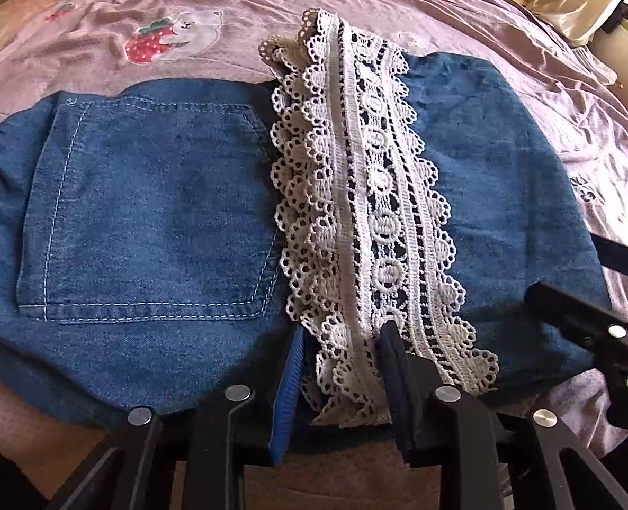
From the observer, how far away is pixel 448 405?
6.9cm

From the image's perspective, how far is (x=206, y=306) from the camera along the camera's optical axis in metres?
0.115

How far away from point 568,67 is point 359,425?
488mm

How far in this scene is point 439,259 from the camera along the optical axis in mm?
130

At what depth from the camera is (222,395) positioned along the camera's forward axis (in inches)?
3.02

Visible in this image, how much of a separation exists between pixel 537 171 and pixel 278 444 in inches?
7.50

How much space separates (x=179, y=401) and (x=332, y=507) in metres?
0.081

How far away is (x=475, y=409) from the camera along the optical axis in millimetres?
66

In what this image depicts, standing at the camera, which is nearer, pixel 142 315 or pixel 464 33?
pixel 142 315

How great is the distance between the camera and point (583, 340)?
95mm

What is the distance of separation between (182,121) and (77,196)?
0.190 ft

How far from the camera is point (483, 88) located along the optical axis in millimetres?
179

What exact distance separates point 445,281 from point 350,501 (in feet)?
0.350

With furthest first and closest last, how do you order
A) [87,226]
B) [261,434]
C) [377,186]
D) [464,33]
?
[464,33] → [377,186] → [87,226] → [261,434]

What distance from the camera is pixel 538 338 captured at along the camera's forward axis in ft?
0.395

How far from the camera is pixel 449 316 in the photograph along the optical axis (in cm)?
12.4

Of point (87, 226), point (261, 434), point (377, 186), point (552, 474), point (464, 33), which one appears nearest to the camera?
point (552, 474)

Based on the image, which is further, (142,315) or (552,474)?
(142,315)

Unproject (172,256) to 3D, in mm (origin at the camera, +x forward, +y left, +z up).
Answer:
(116, 54, -1)

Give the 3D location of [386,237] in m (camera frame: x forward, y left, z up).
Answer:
(0.126, -0.029, 0.007)

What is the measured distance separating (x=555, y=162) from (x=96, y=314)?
0.251 metres

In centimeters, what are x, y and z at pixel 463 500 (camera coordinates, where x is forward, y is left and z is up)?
(4.3, -2.6, -4.6)

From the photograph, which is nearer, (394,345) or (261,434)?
(261,434)
